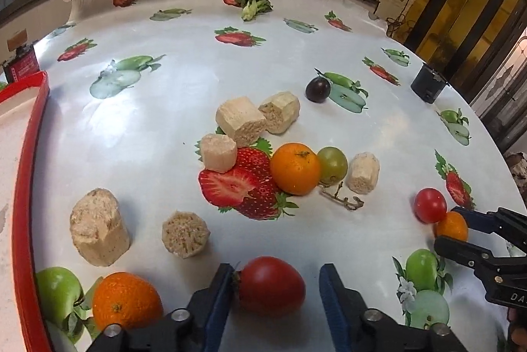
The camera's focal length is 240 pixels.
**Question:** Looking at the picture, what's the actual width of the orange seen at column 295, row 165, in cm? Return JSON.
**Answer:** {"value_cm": 3.2}

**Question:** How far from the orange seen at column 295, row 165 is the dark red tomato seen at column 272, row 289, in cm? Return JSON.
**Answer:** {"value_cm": 7.7}

